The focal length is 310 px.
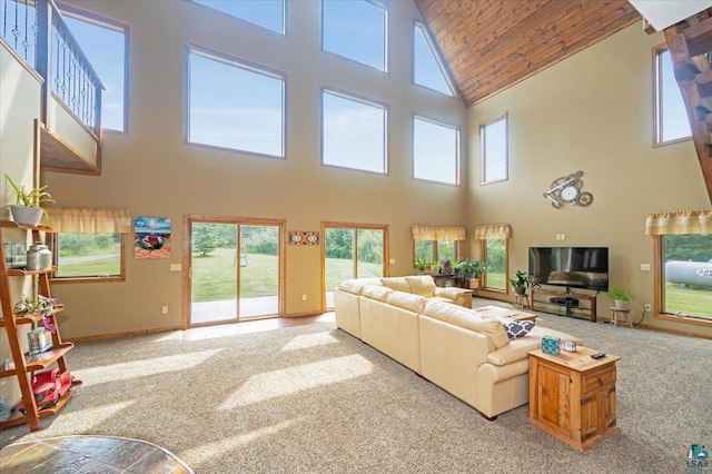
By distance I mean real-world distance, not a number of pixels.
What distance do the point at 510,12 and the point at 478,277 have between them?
669 centimetres

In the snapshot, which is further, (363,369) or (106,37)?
(106,37)

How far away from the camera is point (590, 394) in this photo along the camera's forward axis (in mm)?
2350

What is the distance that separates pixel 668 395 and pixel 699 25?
11.1 feet

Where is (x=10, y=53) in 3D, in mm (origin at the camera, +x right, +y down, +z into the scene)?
(-2999, -1589, 2697)

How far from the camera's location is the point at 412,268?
8555 millimetres

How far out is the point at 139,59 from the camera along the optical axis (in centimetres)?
559

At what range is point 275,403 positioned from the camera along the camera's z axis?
9.98 feet

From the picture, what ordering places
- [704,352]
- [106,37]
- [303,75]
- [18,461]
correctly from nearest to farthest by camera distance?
[18,461], [704,352], [106,37], [303,75]

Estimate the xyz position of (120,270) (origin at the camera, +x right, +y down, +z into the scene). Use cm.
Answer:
(-408, 59, 538)

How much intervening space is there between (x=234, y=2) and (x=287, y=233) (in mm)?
4981

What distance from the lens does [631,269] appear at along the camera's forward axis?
20.3 ft

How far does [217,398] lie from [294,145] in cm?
535

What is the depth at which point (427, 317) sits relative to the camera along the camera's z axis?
3.43 m

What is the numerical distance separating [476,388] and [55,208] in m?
6.41

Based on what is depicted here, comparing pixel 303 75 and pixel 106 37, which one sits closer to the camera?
pixel 106 37

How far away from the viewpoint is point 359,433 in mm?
2549

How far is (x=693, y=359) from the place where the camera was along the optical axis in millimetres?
4234

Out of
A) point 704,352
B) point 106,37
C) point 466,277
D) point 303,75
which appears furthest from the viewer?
point 466,277

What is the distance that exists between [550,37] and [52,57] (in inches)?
360

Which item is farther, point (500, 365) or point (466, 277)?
point (466, 277)

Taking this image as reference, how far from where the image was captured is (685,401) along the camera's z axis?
10.2 feet

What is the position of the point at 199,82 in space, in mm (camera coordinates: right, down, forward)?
(-3146, -3102, 6254)
